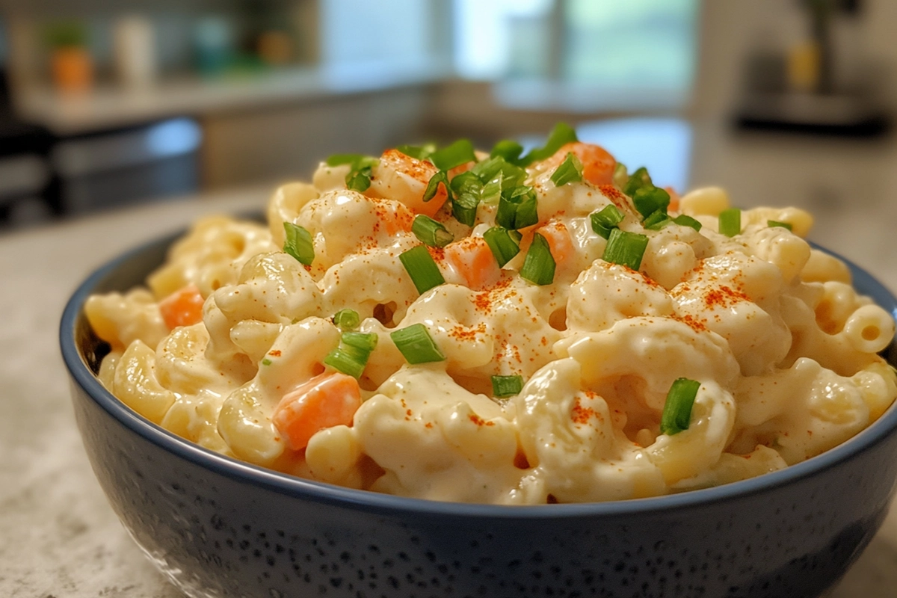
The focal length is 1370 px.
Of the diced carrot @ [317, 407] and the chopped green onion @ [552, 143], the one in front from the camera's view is the diced carrot.
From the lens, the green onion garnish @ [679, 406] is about 240 mm away.
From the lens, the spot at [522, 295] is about 263 mm away.
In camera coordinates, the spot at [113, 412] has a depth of 236 mm.
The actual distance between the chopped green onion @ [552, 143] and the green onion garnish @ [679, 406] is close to 99 mm.
